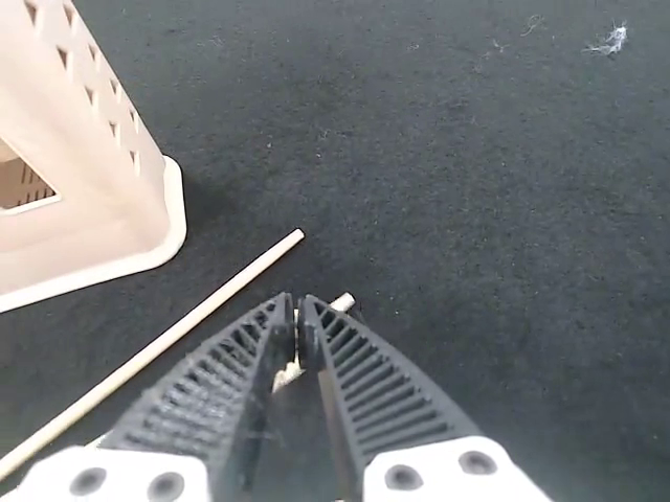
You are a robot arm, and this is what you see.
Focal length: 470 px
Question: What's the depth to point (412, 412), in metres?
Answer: About 0.090 m.

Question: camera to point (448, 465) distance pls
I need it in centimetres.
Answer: About 7.7 cm.

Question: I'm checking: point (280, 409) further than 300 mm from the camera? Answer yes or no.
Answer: No.

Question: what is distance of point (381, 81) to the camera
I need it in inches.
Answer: About 10.2 in.

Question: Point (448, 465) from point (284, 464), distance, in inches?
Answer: About 4.2 in.

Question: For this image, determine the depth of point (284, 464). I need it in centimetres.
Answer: About 16.8 cm.

